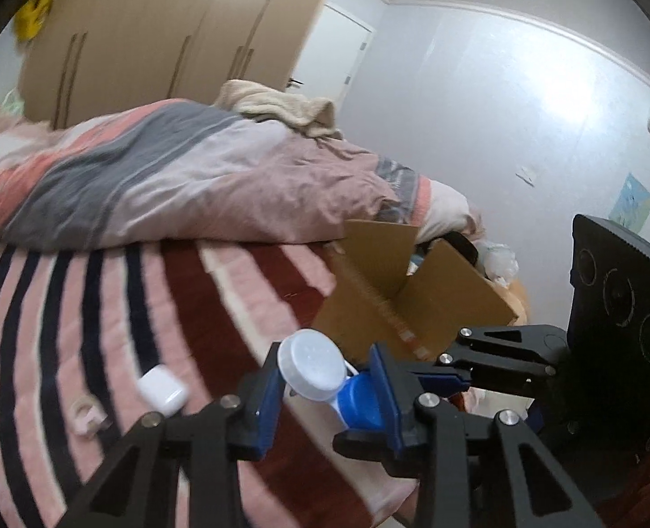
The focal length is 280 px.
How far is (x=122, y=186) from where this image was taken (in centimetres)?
32.8

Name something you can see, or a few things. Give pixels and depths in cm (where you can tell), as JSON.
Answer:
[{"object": "striped blanket", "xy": [62, 310]}, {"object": "white-and-blue container", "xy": [314, 366], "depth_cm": 10.3}, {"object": "pale ring", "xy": [86, 415]}, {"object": "cardboard box", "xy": [419, 288], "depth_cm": 35.9}]

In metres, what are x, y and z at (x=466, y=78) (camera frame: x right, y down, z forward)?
(1.176, -1.584, 1.697)

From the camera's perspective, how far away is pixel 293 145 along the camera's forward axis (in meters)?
0.767

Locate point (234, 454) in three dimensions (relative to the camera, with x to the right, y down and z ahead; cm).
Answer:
(-2.6, 5.4, 6.2)

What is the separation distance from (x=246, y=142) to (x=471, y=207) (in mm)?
688

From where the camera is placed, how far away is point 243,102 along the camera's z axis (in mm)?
727

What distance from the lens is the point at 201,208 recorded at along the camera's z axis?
402 millimetres

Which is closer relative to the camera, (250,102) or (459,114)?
(250,102)

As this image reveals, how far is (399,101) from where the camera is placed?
7.316 ft

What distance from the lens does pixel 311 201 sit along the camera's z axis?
52.7cm

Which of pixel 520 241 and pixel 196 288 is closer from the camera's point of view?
pixel 196 288

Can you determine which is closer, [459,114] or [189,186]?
[189,186]

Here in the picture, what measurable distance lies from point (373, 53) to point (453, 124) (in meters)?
1.343

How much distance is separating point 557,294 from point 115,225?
2.265 m

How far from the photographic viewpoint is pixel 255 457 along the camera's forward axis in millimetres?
64

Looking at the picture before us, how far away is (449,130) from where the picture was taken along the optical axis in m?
1.926
